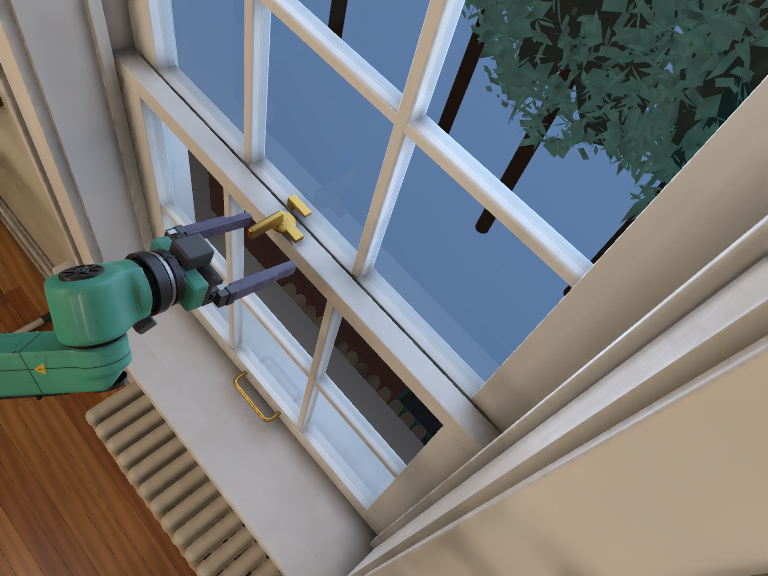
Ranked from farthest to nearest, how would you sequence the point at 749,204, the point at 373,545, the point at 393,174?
the point at 373,545
the point at 393,174
the point at 749,204

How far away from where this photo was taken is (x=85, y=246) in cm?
119.8

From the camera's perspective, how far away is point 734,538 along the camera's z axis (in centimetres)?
27.0

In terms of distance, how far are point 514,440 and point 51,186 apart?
3.272ft

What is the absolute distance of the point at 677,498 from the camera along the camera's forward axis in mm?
285

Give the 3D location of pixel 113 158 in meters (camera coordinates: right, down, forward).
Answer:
(-0.482, -0.231, 1.047)

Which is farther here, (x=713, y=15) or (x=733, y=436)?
(x=713, y=15)

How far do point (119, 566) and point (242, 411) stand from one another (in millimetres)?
899

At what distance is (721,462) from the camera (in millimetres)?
252

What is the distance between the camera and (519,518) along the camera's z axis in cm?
41.7

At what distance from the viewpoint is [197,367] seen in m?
1.324

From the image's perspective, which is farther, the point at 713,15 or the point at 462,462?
the point at 713,15

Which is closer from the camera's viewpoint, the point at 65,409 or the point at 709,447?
the point at 709,447

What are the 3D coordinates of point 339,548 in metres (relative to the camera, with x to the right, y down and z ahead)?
(-0.090, 0.528, 1.190)

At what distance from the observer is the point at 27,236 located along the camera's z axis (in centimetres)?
205.8

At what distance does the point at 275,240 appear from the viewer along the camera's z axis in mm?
809

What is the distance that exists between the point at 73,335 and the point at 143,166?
601 mm

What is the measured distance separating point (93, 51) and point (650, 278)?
0.836m

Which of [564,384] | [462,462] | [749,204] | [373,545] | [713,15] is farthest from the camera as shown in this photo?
[713,15]

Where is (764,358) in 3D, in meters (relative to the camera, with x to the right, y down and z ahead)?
(0.137, 0.025, 0.212)

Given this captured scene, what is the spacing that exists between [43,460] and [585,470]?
2024mm

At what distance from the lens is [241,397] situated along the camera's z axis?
1.309m

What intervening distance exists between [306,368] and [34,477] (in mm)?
1365
